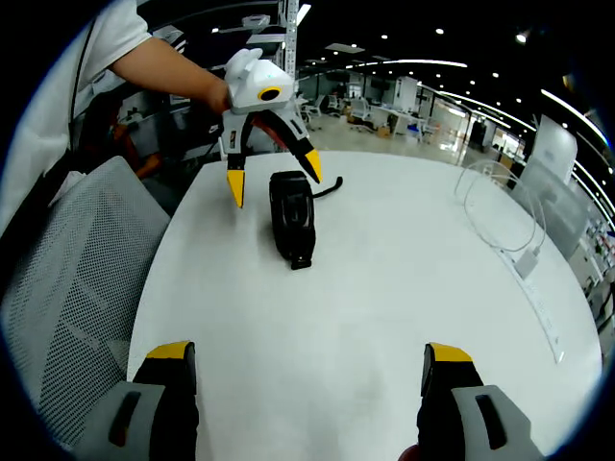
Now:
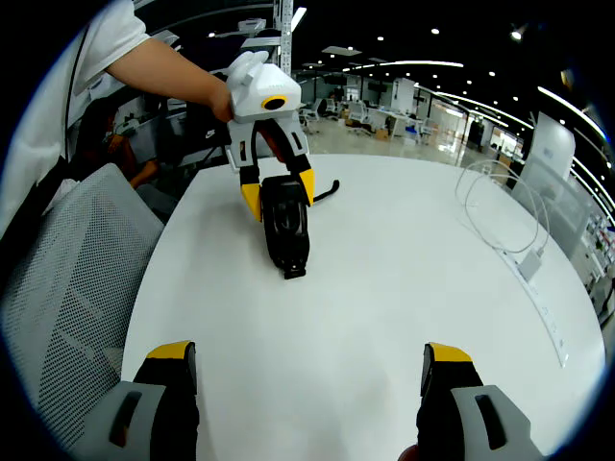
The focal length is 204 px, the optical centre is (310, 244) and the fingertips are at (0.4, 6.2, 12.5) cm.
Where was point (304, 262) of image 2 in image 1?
[310, 254]
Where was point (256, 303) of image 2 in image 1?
[262, 293]
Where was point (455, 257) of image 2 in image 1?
[453, 254]
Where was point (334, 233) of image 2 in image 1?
[338, 229]
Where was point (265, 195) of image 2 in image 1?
[275, 188]
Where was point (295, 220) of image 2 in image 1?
[303, 213]
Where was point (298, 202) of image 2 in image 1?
[306, 196]
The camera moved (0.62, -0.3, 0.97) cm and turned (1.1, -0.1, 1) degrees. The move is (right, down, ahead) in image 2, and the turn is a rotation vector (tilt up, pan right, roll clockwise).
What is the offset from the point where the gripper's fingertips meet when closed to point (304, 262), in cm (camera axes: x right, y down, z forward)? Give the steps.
Same point in image 1: (310, 254)
Lens distortion: small
Without the rotation = (310, 254) rotated by (-1.1, 0.1, -1) degrees = (311, 258)
Parallax in x = 311 − 304 = 7 px, too small to triangulate
Estimated depth ≈ 22.4 cm
Right of the camera = (x − centre x) × depth / focal length = (304 − 310) × 22.4 / 204 = -0.7 cm
Down from the camera = (y − centre y) × depth / focal length = (262 − 244) × 22.4 / 204 = 2.0 cm
Offset = (right, down, depth) − fingertips = (-0.7, 2.0, 22.4) − (0.4, 6.2, 12.5) = (-1.1, -4.2, 9.9) cm
If I closed now, would that point be between the fingertips? no
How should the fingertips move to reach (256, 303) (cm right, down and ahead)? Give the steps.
Same point in image 1: (262, 293)
Lens distortion: small
Without the rotation = (262, 293) rotated by (-1.1, 0.1, -1) degrees = (263, 298)
Parallax in x = 263 − 256 = 7 px, too small to triangulate
Estimated depth ≈ 19.4 cm
Right of the camera ≈ -5.5 cm
Down from the camera ≈ 5.9 cm
Offset = (right, down, depth) − fingertips = (-5.5, 5.9, 19.4) − (0.4, 6.2, 12.5) = (-5.9, -0.3, 6.9) cm
If I closed now, would that point be between the fingertips? no
